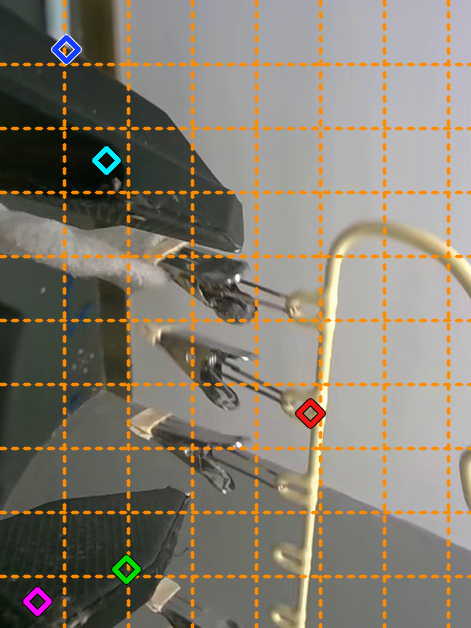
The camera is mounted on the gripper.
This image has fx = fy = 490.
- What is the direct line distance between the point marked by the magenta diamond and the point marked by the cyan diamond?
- 62 mm
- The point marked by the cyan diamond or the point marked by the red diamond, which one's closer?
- the point marked by the cyan diamond
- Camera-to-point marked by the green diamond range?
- 76 mm
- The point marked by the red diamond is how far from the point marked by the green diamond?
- 126 mm
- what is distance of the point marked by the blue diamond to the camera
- 64 mm
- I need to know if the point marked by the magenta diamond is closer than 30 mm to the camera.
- no
